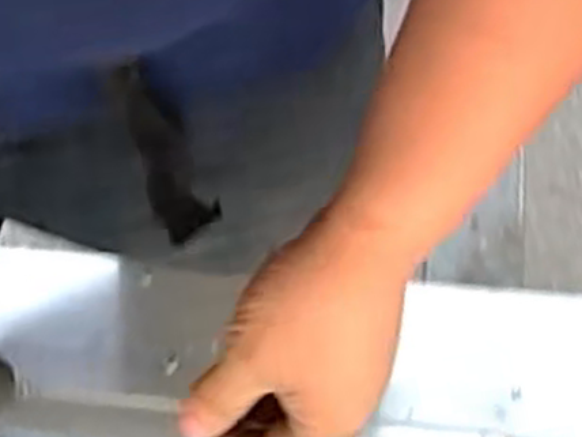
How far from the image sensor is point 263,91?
552mm

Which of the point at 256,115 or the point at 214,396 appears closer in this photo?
the point at 214,396

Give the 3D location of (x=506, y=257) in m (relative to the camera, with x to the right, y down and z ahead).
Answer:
(0.172, 0.031, 0.844)

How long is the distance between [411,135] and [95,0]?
132 mm

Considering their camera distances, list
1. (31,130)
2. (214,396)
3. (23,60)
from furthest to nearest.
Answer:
(31,130), (214,396), (23,60)

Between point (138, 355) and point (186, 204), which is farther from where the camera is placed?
point (138, 355)

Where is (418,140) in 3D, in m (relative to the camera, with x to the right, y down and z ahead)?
(0.049, -0.030, 0.409)

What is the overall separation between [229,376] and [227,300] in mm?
350

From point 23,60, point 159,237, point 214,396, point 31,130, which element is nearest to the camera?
point 23,60

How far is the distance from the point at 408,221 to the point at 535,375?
0.300m

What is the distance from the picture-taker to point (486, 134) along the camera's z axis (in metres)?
0.396

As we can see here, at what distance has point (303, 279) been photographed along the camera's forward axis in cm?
43.4

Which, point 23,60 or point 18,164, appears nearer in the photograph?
point 23,60

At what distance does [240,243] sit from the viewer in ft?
2.106

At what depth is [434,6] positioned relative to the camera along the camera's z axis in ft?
1.329

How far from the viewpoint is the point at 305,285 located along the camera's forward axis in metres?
0.434

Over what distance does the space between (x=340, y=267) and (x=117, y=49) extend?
0.122 m

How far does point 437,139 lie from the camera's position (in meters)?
0.403

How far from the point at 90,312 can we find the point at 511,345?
29.8cm

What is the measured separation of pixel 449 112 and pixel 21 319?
454 mm

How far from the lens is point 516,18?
374 mm

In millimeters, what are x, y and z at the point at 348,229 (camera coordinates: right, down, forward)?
(23, 4, 429)

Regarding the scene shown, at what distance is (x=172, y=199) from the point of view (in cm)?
54.7
